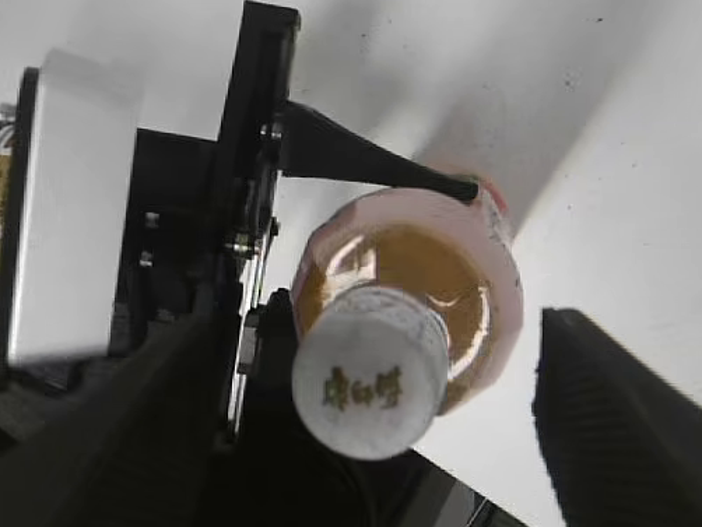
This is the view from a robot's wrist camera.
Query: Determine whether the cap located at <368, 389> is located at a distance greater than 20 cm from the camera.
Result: No
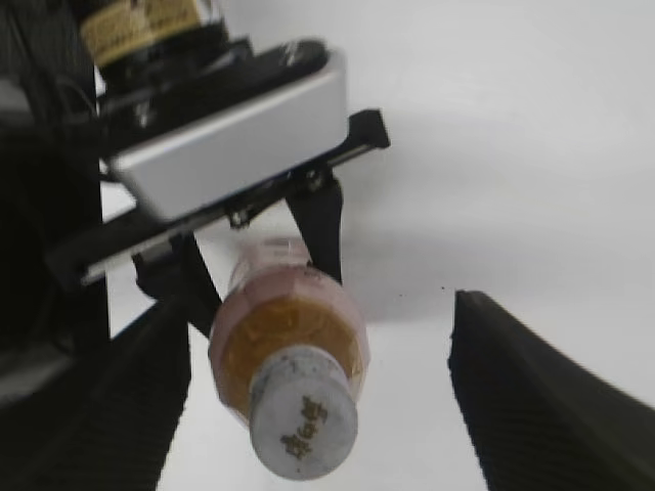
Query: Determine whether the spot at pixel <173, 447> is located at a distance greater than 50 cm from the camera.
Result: No
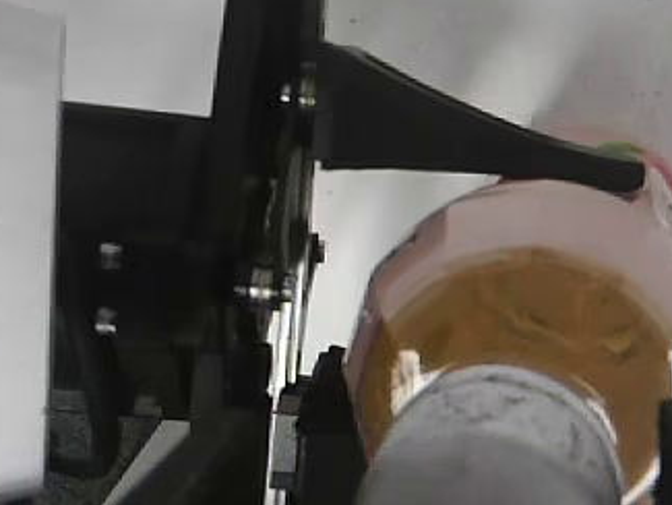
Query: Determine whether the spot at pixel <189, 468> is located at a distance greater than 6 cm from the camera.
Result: Yes
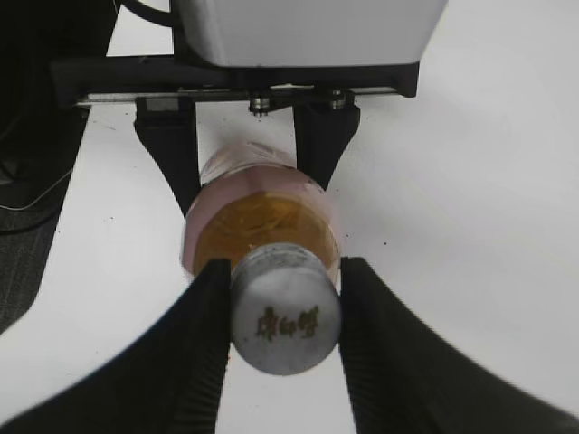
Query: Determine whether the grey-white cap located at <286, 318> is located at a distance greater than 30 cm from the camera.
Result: No
